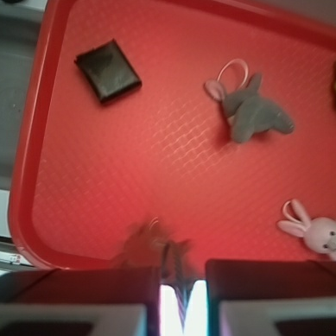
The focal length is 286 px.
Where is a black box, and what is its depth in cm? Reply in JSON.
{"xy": [106, 69], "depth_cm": 25.4}
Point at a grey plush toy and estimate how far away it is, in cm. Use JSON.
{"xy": [253, 114], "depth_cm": 24.7}
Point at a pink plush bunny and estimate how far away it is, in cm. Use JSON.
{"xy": [332, 236], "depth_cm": 29.0}
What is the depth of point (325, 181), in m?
0.314
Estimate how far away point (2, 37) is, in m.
0.279
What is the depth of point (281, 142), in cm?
30.4
